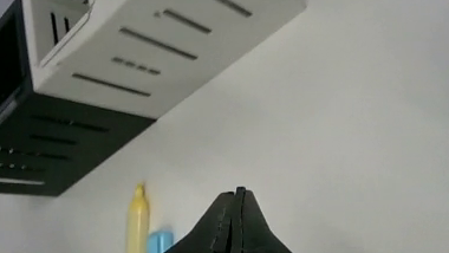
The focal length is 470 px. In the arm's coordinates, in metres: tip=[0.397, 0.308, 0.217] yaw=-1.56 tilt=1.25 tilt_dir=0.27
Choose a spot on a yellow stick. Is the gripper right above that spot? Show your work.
Yellow stick: at (138, 231)
Spot straight below the gripper: (426, 235)
Offset right in the image ~ -0.264 m
Offset up in the image ~ 0.019 m
Image right, in the arm's axes = (cos(yaw), sin(yaw)) = (cos(-1.56), sin(-1.56)) = (0.011, -1.000)
Image up, in the arm's axes = (-sin(yaw), cos(yaw)) = (1.000, 0.011)
Move = offset right * image right + offset up * image up = -0.264 * (0.011, -1.000) + 0.019 * (1.000, 0.011) = (0.016, 0.264) m
Goal = tip + move = (0.397, 0.308) + (0.016, 0.264) = (0.413, 0.572) m
Length of the move = sqrt(0.016**2 + 0.264**2) = 0.264 m
Lined up (within 0.02 m)? 0.264 >= 0.02, so no
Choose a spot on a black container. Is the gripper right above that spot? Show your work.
Black container: at (15, 130)
Spot straight below the gripper: (426, 235)
Offset right in the image ~ -0.303 m
Offset up in the image ~ 0.100 m
Image right, in the arm's axes = (cos(yaw), sin(yaw)) = (cos(-1.56), sin(-1.56)) = (0.011, -1.000)
Image up, in the arm's axes = (-sin(yaw), cos(yaw)) = (1.000, 0.011)
Move = offset right * image right + offset up * image up = -0.303 * (0.011, -1.000) + 0.100 * (1.000, 0.011) = (0.097, 0.304) m
Goal = tip + move = (0.397, 0.308) + (0.097, 0.304) = (0.494, 0.612) m
Length of the move = sqrt(0.097**2 + 0.304**2) = 0.319 m
Lined up (within 0.02 m)? 0.319 >= 0.02, so no
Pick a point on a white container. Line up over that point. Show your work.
White container: at (169, 7)
Spot straight below the gripper: (426, 235)
Offset right in the image ~ -0.124 m
Offset up in the image ~ 0.157 m
Image right, in the arm's axes = (cos(yaw), sin(yaw)) = (cos(-1.56), sin(-1.56)) = (0.011, -1.000)
Image up, in the arm's axes = (-sin(yaw), cos(yaw)) = (1.000, 0.011)
Move = offset right * image right + offset up * image up = -0.124 * (0.011, -1.000) + 0.157 * (1.000, 0.011) = (0.156, 0.126) m
Goal = tip + move = (0.397, 0.308) + (0.156, 0.126) = (0.553, 0.434) m
Length of the move = sqrt(0.156**2 + 0.126**2) = 0.201 m
Lined up already (within 0.02 m)? 0.201 >= 0.02, so no
